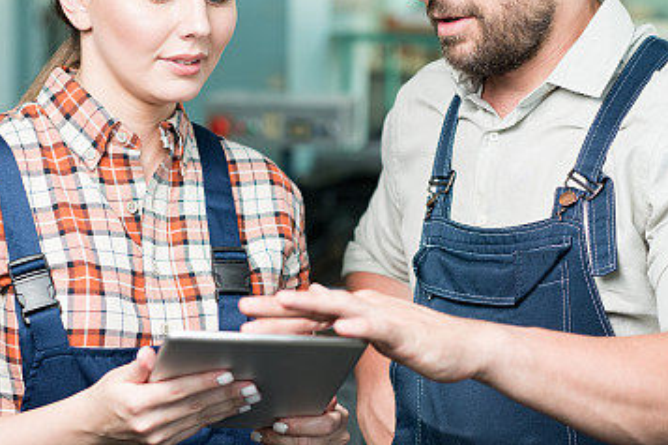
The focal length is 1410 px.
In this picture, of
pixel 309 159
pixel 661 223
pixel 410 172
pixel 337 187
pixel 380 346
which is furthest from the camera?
pixel 309 159

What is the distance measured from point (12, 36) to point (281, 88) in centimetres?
713

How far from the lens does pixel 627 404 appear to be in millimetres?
1124

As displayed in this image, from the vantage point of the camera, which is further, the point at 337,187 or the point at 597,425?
the point at 337,187

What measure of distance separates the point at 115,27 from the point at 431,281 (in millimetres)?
422

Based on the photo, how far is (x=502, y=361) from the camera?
1107 millimetres

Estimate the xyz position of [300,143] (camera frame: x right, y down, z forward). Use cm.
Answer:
(-10, -24, 427)

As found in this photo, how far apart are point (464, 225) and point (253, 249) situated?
23 cm

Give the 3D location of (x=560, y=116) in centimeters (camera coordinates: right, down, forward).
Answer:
(23, -11, 142)

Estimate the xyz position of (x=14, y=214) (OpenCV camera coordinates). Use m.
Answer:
(-0.29, -0.01, 1.27)

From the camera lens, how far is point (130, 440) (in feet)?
3.82

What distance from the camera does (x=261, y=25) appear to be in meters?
5.24

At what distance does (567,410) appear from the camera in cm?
113

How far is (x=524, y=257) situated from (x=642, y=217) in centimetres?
13

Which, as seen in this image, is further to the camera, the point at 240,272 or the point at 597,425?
the point at 240,272

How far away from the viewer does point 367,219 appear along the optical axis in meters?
1.67

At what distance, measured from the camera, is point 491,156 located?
1.47 metres

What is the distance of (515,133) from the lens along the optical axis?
4.79ft

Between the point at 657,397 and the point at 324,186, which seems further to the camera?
the point at 324,186

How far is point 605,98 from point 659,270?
19 centimetres

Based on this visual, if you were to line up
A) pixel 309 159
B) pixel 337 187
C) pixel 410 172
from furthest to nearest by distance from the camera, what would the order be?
pixel 309 159 → pixel 337 187 → pixel 410 172

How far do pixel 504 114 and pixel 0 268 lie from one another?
543 mm

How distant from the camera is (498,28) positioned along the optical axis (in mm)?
1390
